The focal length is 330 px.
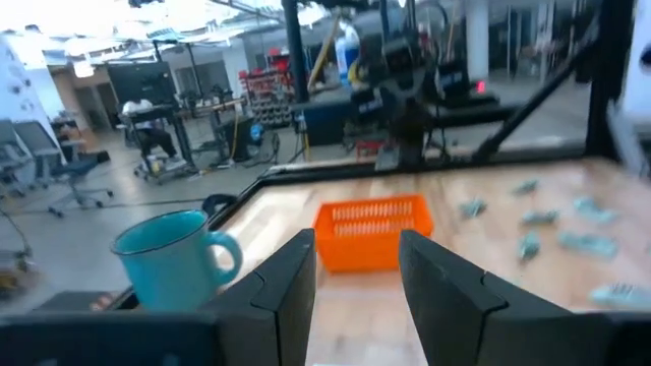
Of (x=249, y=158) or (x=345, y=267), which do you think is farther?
(x=249, y=158)

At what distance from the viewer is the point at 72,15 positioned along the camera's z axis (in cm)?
332.9

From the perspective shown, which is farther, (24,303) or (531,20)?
(531,20)

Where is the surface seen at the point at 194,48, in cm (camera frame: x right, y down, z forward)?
(-143.2, -148.3, 351.1)

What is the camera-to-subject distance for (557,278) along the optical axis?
0.951ft

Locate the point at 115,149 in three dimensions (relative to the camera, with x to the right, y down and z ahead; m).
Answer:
(-2.484, -0.426, 3.815)

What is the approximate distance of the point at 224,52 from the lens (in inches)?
139.73

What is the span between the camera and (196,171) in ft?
11.57

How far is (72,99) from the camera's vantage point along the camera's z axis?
3.63 m

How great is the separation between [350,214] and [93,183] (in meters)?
4.22

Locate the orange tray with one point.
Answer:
(371,234)

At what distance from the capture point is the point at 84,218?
2874 millimetres

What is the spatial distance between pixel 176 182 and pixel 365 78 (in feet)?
10.57

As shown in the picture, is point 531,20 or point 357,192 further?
point 531,20

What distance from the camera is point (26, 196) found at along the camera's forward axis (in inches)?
134.01

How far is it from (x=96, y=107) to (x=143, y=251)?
4.22 metres

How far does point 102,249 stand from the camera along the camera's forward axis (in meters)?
2.29

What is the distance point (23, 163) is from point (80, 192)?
599 mm
